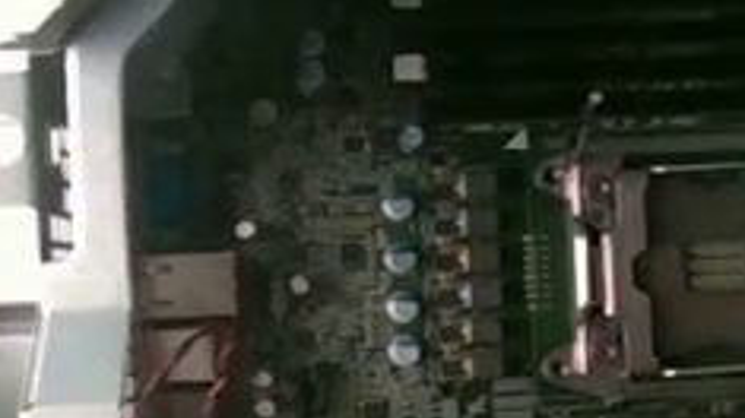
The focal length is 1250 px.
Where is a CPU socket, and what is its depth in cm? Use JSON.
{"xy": [721, 245], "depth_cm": 35.9}
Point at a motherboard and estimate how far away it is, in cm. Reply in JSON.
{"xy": [664, 387], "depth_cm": 35.9}
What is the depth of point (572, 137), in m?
0.358
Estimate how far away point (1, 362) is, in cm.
37.4
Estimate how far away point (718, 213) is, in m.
0.359
